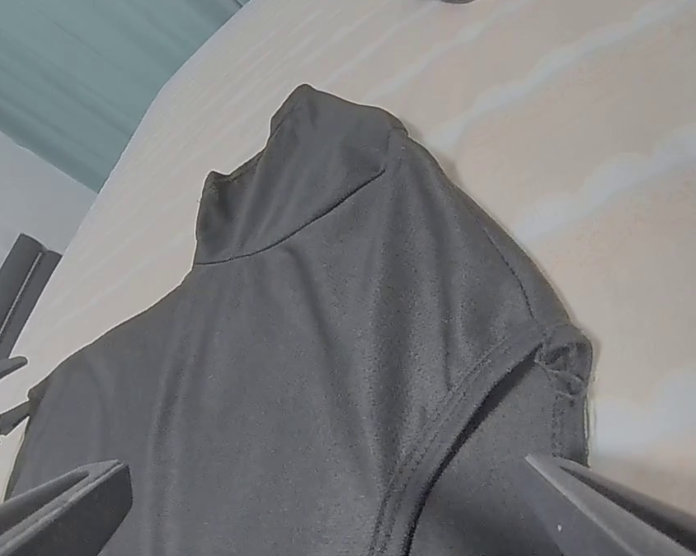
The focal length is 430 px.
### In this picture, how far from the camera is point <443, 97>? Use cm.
22.4 cm.

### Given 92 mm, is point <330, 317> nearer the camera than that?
No.

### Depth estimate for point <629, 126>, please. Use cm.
14.0 cm.

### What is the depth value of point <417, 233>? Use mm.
176 mm.

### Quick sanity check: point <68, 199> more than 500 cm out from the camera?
No.

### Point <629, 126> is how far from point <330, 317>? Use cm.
14.4 cm.

